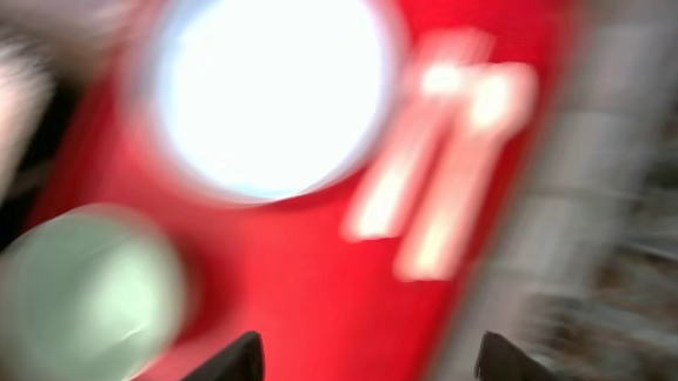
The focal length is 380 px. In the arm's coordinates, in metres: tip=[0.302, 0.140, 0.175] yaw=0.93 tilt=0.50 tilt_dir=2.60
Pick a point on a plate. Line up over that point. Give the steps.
Plate: at (271, 94)
Where the gripper would land: (386, 276)
Gap right in the picture ≈ -0.088 m
Gap up in the picture ≈ 0.135 m
Picture right, in the arm's axes = (cos(yaw), sin(yaw)) = (cos(0.93), sin(0.93)) = (0.598, 0.802)
Picture up, in the arm's axes = (-sin(yaw), cos(yaw)) = (-0.802, 0.598)
Move = gap right * picture right + gap up * picture up = -0.088 * (0.598, 0.802) + 0.135 * (-0.802, 0.598) = (-0.161, 0.010) m
New position = tip + move = (0.302, 0.140) + (-0.161, 0.010) = (0.141, 0.150) m
Distance to move = sqrt((-0.161)^2 + 0.010^2) = 0.161 m
Lined up before moving (within 0.02 m)? 0.161 >= 0.02, so no
